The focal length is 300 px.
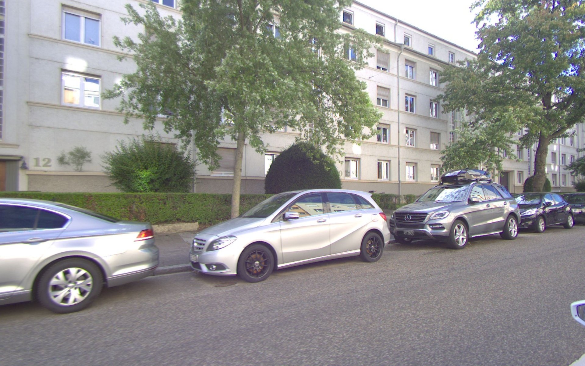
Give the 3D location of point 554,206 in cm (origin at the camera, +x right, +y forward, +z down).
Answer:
(1004, 1157, 78)

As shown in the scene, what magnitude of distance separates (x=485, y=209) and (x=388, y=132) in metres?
18.5

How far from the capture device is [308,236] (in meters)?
5.58

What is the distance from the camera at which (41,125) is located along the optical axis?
45.3 ft

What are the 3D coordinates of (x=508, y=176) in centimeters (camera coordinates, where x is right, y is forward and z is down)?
(2662, 3736, -101)

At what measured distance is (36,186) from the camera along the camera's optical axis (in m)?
13.7

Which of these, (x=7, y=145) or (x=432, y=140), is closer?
(x=7, y=145)

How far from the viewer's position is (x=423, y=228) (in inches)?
308

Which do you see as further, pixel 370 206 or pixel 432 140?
pixel 432 140

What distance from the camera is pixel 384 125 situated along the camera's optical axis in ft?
85.5

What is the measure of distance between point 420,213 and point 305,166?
7.05 m

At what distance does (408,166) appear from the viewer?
1086 inches

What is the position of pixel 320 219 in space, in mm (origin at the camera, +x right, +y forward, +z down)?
(493, 5839, 635)

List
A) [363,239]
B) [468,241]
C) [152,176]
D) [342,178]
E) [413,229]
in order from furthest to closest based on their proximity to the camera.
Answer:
[342,178]
[152,176]
[468,241]
[413,229]
[363,239]

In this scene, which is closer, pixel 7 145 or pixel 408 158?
pixel 7 145

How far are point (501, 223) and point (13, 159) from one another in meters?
19.2

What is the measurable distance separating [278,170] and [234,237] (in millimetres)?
9882

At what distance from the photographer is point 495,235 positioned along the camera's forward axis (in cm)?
982

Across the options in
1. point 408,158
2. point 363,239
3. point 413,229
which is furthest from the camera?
point 408,158

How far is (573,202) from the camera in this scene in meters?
13.7

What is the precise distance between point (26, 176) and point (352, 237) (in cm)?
1526

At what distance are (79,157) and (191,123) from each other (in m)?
7.38

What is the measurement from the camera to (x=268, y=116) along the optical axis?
8.18m
